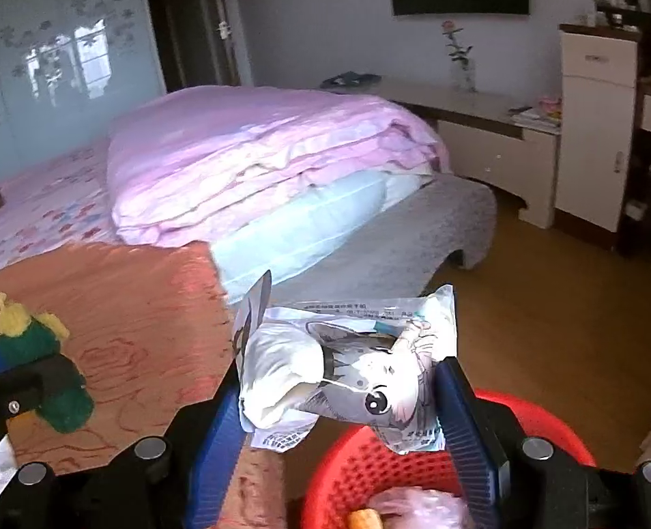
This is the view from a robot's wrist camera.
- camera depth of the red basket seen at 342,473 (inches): 11.4
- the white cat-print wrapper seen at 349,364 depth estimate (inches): 4.2
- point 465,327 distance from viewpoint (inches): 44.9
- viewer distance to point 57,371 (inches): 5.9
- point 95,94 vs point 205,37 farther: point 205,37
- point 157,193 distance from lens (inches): 33.5
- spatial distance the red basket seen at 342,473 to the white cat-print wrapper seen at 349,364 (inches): 8.9
